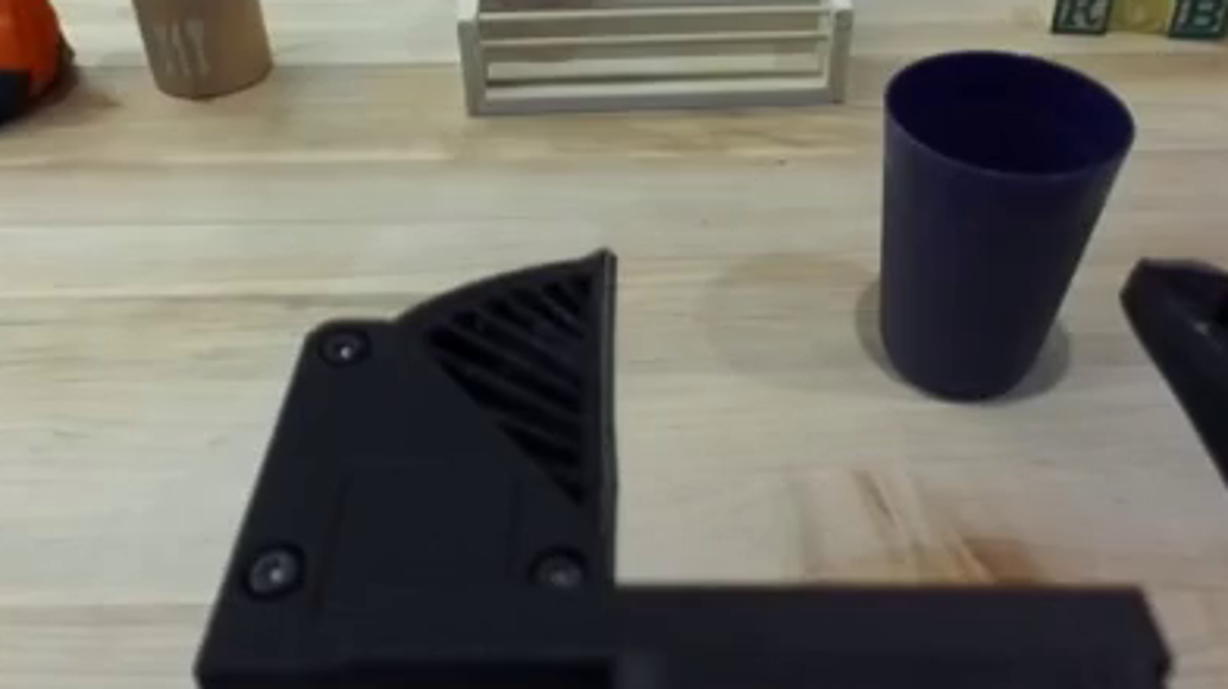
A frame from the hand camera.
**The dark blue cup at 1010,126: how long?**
11.6 centimetres end to end.

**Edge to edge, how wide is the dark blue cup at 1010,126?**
Probably around 6.2 centimetres.

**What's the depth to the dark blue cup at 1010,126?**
39.5 centimetres, roughly.

